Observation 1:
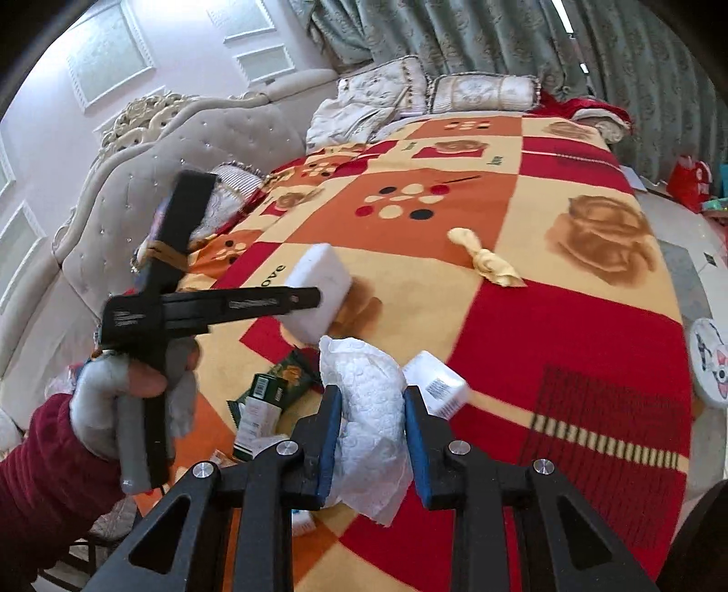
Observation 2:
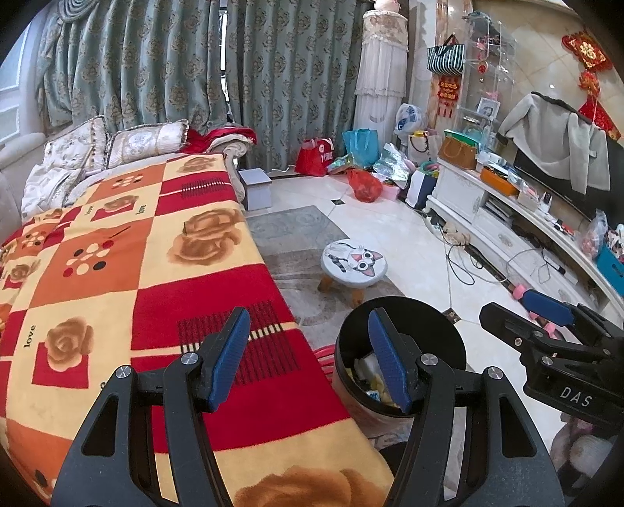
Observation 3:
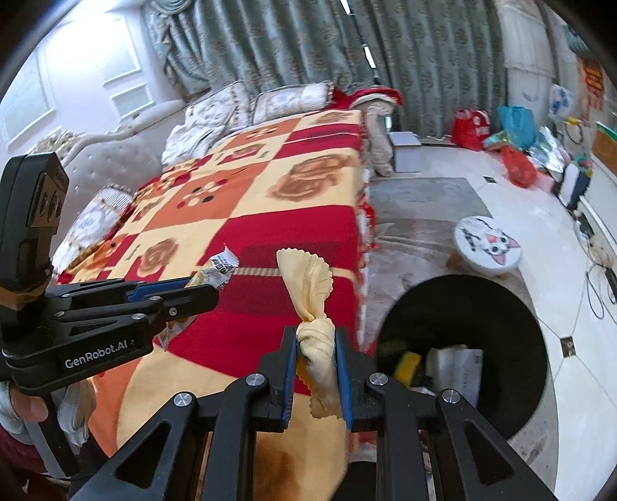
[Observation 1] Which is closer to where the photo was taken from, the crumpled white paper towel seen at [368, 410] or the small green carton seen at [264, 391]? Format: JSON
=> {"result": "crumpled white paper towel"}
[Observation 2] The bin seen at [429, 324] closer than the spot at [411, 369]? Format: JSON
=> {"result": false}
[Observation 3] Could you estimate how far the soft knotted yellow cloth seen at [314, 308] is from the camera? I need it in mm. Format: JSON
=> {"result_mm": 120}
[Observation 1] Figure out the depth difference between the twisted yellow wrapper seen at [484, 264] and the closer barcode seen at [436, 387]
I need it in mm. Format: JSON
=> {"result_mm": 71}
